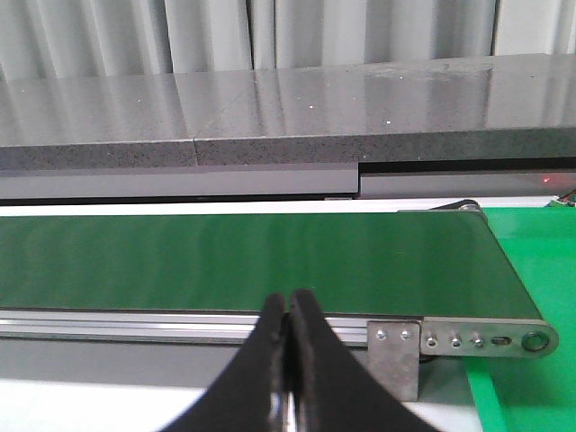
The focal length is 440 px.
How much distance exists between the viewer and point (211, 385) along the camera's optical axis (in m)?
0.074

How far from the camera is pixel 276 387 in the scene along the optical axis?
7.3 cm

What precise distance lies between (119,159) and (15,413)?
0.367 m

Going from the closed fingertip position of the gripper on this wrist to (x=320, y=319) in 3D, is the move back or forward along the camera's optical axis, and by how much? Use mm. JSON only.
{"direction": "back", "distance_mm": 20}

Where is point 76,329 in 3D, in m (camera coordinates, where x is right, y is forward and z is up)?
(-0.152, 0.326, -0.091)

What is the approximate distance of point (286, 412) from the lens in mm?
76

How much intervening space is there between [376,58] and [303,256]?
3.022 feet

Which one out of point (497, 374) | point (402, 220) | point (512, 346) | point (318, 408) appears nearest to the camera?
point (318, 408)

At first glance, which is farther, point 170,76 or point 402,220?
point 170,76

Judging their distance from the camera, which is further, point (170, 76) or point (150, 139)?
point (170, 76)

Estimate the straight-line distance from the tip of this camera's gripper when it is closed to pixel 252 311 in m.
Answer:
0.196

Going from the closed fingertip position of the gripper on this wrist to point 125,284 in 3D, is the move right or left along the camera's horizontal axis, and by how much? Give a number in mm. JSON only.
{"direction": "left", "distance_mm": 127}

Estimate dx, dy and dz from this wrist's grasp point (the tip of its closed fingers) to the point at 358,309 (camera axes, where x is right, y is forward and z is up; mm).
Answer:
(47, 183, -38)

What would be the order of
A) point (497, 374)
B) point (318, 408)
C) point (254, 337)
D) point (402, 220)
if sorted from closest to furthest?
point (318, 408) → point (254, 337) → point (497, 374) → point (402, 220)

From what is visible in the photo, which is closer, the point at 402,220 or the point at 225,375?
the point at 225,375

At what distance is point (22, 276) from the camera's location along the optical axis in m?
0.368

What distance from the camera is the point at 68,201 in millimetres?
678

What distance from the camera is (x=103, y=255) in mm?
392

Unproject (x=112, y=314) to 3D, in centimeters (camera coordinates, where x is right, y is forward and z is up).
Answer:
(-12.3, 31.8, -7.8)

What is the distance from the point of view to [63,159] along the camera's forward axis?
634 millimetres

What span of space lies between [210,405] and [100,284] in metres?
0.312

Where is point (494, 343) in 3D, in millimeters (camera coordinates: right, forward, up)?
(132, 281, -87)

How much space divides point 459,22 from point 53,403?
1.143 m

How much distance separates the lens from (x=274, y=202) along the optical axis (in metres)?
0.627

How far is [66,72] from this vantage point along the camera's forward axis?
49.17 inches

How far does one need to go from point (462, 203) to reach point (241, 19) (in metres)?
0.876

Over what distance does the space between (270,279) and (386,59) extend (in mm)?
977
